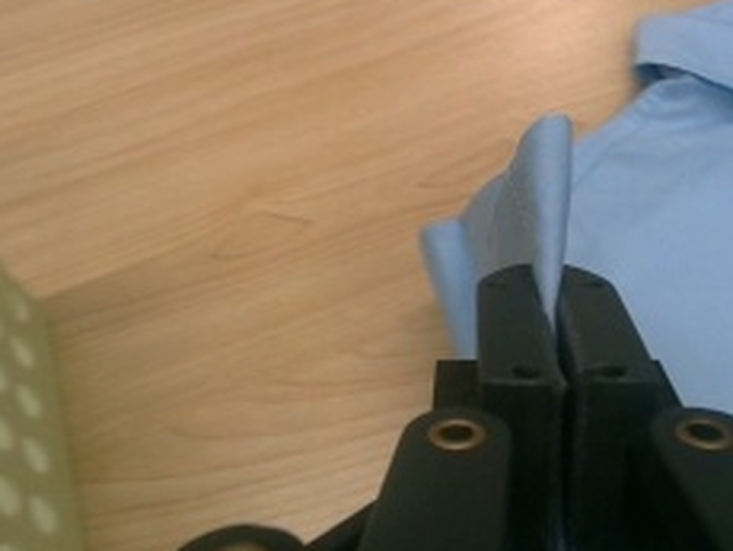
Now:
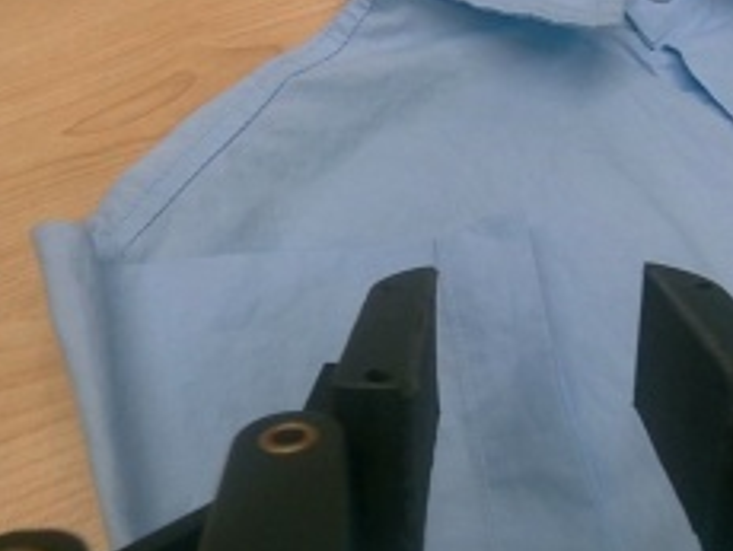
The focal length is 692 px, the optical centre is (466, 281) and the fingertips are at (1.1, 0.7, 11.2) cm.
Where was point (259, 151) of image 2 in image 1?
[588, 204]
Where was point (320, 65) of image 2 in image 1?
[628, 140]
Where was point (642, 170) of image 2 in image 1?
out of view
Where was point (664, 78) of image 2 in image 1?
out of view
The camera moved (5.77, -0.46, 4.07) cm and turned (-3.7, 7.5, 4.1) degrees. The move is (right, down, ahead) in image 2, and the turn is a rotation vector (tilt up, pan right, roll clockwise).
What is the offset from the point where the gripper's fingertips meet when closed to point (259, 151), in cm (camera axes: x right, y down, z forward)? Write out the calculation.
Same point in image 1: (588, 204)
Lens distortion: small
Without the rotation = (588, 204) rotated by (3.7, -7.5, -4.1) degrees = (490, 154)
Shift in x = 490 − 259 = 231 px
Pixels from centre = 490 − 466 = 24 px
Depth = (focal length × move right − pixels from centre × move ahead) ÷ shift = (692 × 5.77 − 24 × 4.07) ÷ 231 = (3992.84 − 97.68) ÷ 231 = 3895.16 ÷ 231 = 16.9 cm
Right of the camera = (x − centre x) × depth ÷ focal length = (259 − 466) × 16.9 ÷ 692 = -5.1 cm
Down from the camera = (y − centre y) × depth ÷ focal length = (151 − 281) × 16.9 ÷ 692 = -3.2 cm
Offset = (right, down, depth) − fingertips = (-5.1, -3.2, 16.9) − (1.1, 0.7, 11.2) = (-6.2, -3.9, 5.7) cm
Between the fingers? no
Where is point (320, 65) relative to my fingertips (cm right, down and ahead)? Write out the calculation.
Same point in image 1: (628, 140)
Lens distortion: small
Without the rotation = (628, 140) rotated by (3.7, -7.5, -4.1) degrees = (525, 88)
Shift in x = 525 − 320 = 205 px
Pixels from centre = 525 − 466 = 59 px
Depth = (focal length × move right − pixels from centre × move ahead) ÷ shift = (692 × 5.77 − 59 × 4.07) ÷ 205 = (3992.84 − 240.13) ÷ 205 = 3752.71 ÷ 205 = 18.3 cm
Right of the camera = (x − centre x) × depth ÷ focal length = (320 − 466) × 18.3 ÷ 692 = -3.9 cm
Down from the camera = (y − centre y) × depth ÷ focal length = (65 − 281) × 18.3 ÷ 692 = -5.7 cm
Offset = (right, down, depth) − fingertips = (-3.9, -5.7, 18.3) − (1.1, 0.7, 11.2) = (-5.0, -6.4, 7.1) cm
Between the fingers? no
